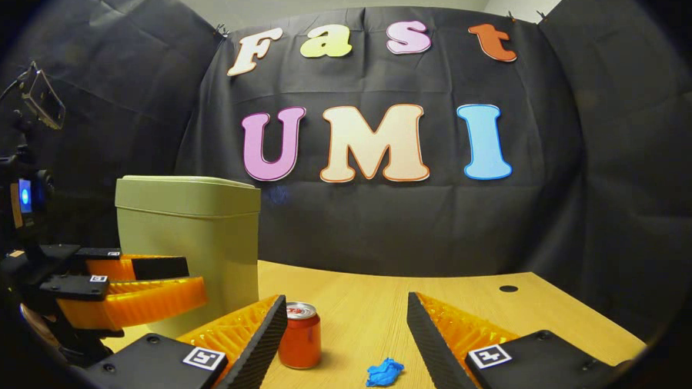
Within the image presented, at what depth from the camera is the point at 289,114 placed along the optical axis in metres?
0.878

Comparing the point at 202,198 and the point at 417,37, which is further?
the point at 417,37

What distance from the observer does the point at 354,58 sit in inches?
33.11

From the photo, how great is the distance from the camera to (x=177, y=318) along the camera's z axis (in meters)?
0.222

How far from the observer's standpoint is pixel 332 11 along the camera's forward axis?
2.985 feet

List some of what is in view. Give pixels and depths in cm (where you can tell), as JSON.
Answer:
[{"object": "desk", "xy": [549, 322]}, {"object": "can", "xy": [299, 346], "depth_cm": 24.7}, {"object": "table", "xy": [395, 303], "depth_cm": 50.5}]

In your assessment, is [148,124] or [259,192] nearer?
[259,192]

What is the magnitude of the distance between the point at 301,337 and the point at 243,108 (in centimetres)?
102.0

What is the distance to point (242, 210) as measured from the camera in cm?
32.1

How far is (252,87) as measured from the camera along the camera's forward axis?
0.952 m

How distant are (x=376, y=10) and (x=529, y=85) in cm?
80.8

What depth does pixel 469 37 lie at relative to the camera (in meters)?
0.730

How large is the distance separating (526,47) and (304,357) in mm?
1362

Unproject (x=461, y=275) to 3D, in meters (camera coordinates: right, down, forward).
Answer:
(0.366, 0.297, 0.681)

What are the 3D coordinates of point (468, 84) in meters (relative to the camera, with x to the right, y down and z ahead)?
(0.440, -0.444, 0.718)

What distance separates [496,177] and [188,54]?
1.471 meters

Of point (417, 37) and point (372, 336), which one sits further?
point (417, 37)

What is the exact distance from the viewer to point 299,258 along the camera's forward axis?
831mm
